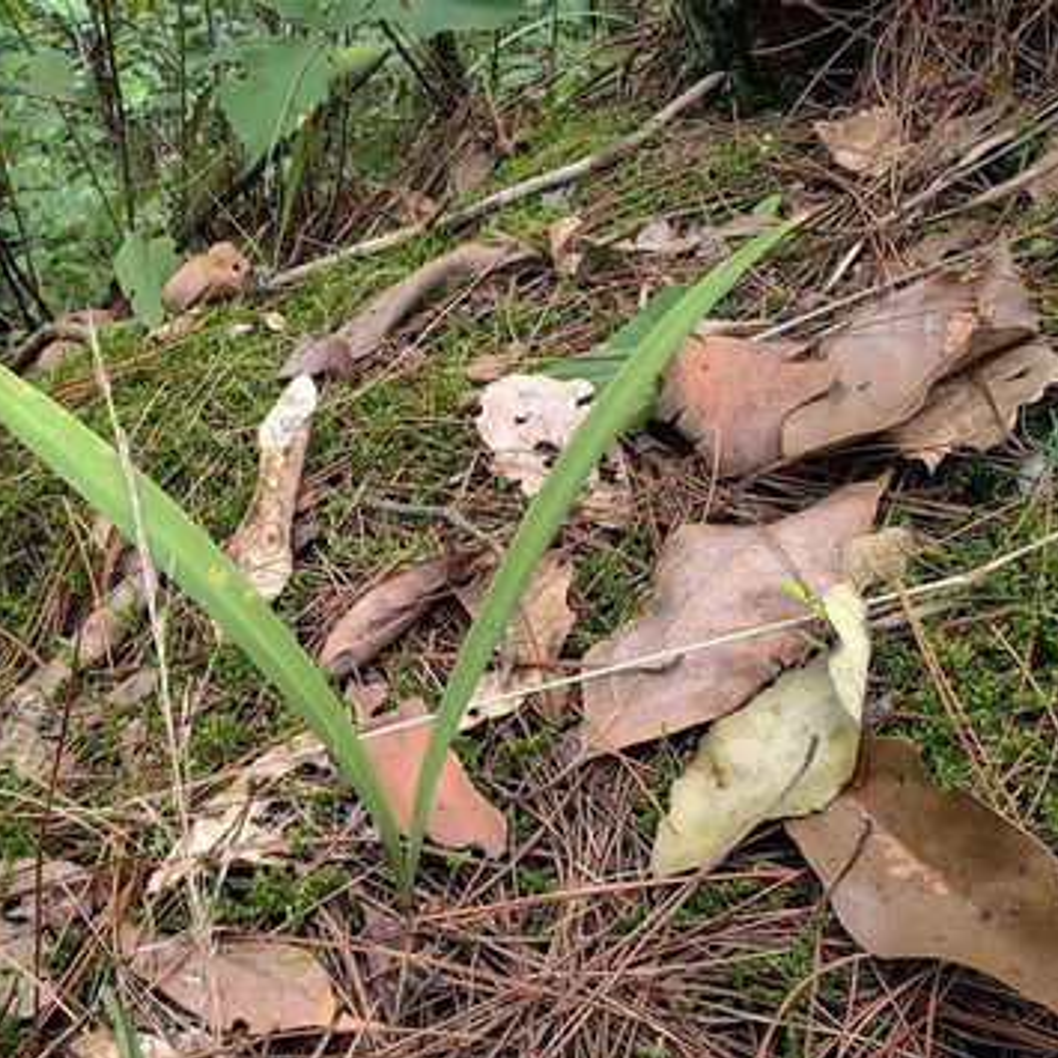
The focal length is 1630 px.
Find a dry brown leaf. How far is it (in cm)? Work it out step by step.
Location: (716, 609)
Edges: (585, 740), (883, 478)
Apparent span = sqrt((883 - 585)^2 + (740 - 478)^2) = 397 px
Real span ≈ 12.4 cm
Depth = focal length * real span / apparent span = 1630 * 12.4 / 397 = 50.9 cm
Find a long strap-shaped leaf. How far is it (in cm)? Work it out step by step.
Location: (561, 502)
Edges: (400, 883), (788, 222)
Apparent span = sqrt((788 - 400)^2 + (883 - 222)^2) = 766 px
Real span ≈ 21.2 cm
Depth = focal length * real span / apparent span = 1630 * 21.2 / 766 = 45.1 cm
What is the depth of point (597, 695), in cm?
50.3
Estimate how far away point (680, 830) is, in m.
0.47
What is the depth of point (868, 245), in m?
0.62
